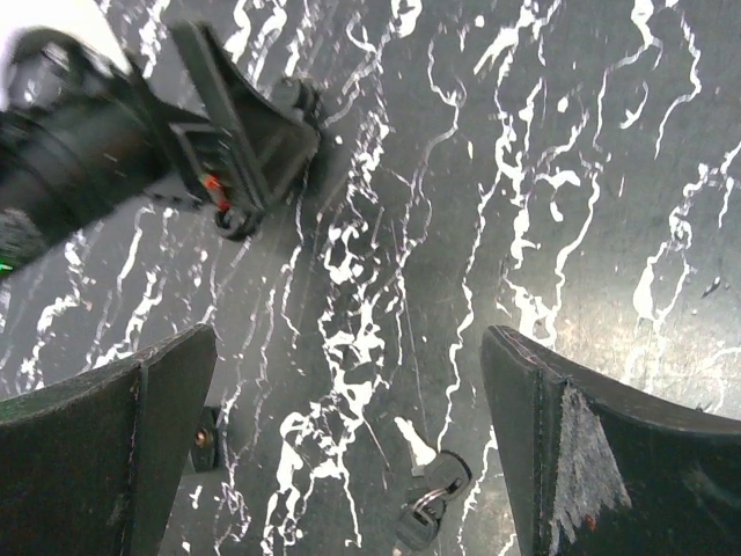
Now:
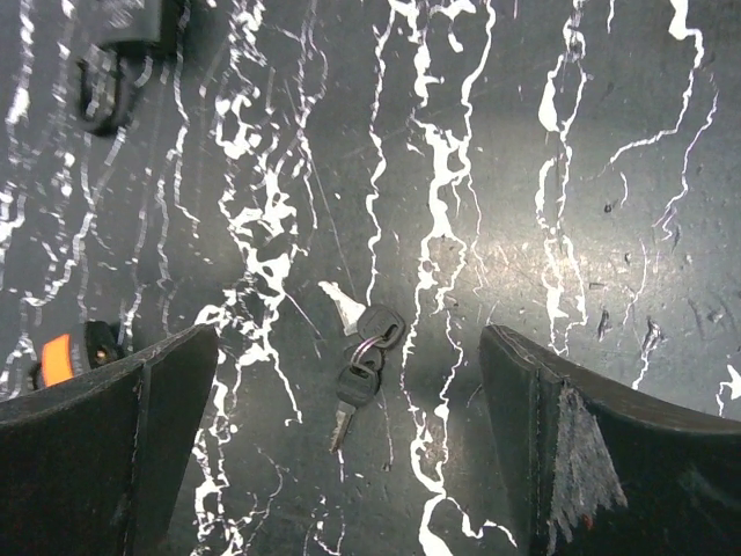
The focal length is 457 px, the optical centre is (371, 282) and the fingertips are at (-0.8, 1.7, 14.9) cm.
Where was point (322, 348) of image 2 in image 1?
[389, 481]
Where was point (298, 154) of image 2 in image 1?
[393, 291]
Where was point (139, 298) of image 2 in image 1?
[239, 390]
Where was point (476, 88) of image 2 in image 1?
[571, 260]
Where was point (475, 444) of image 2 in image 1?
out of view
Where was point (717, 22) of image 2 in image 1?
out of view
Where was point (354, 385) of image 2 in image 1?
[413, 529]
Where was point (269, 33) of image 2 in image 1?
[383, 174]
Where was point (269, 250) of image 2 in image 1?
[355, 375]
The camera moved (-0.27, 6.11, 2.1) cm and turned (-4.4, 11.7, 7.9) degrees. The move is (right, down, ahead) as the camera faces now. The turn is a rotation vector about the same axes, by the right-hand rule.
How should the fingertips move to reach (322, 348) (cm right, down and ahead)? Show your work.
In image 1: (389, 481)
Lens distortion: small
With the camera's turn undone = (389, 481) rotated by (4.4, -11.7, -7.9) degrees = (321, 444)
Parallax in y = 444 - 348 = 96 px
Pixels from centre = 444 - 282 = 162 px
Depth = (focal length · move down - pixels from centre · move ahead) / parallax = (457 · 6.11 - 162 · 2.1) / 96 = (2792.27 - 340.2) / 96 = 2452.07 / 96 = 25.5 cm
Right of the camera = (x - centre x) · depth / focal length = (322 - 371) · 25.5 / 457 = -2.7 cm
Down from the camera = (y - centre y) · depth / focal length = (348 - 282) · 25.5 / 457 = 3.7 cm
From the fingertips = (right, down, depth) - fingertips = (-2.7, 3.7, 25.5) - (-0.8, 1.7, 14.9) = (-1.9, 2.0, 10.6) cm
Between the fingers? no
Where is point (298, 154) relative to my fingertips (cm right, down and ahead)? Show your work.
In image 1: (393, 291)
Lens distortion: small
With the camera's turn undone = (393, 291) rotated by (4.4, -11.7, -7.9) degrees = (298, 259)
Parallax in y = 259 - 154 = 105 px
Pixels from centre = 259 - 282 = -23 px
Depth = (focal length · move down - pixels from centre · move ahead) / parallax = (457 · 6.11 - (-23) · 2.1) / 105 = (2792.27 - (-48.3)) / 105 = 2840.57 / 105 = 27.1 cm
Right of the camera = (x - centre x) · depth / focal length = (298 - 371) · 27.1 / 457 = -4.3 cm
Down from the camera = (y - centre y) · depth / focal length = (154 - 282) · 27.1 / 457 = -7.6 cm
From the fingertips = (right, down, depth) - fingertips = (-4.3, -7.6, 27.1) - (-0.8, 1.7, 14.9) = (-3.5, -9.3, 12.2) cm
Between the fingers? no
